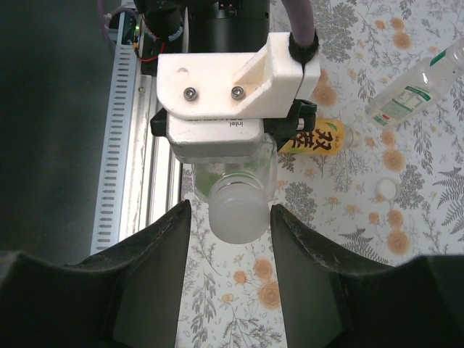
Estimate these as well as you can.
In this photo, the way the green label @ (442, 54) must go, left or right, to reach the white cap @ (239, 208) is left.
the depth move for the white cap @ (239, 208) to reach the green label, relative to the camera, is farther
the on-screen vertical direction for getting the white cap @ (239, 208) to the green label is up
